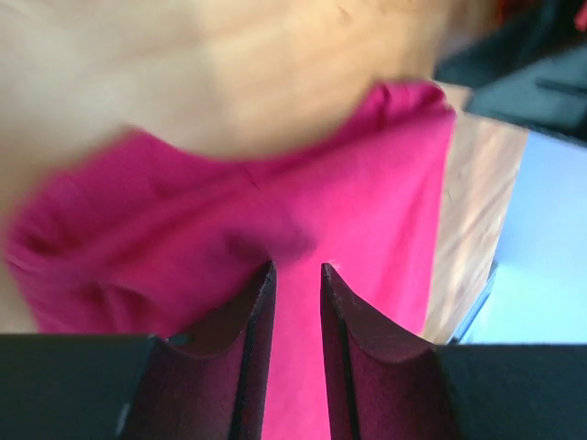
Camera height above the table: 111 millimeters.
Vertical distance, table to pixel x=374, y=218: 23 millimeters.
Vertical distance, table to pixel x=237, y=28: 0 millimeters.
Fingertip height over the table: 29 millimeters.
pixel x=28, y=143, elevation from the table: 0 millimeters.
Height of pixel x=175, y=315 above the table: 19 millimeters.
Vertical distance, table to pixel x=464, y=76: 16 millimeters.
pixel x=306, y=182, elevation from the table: 16 millimeters.
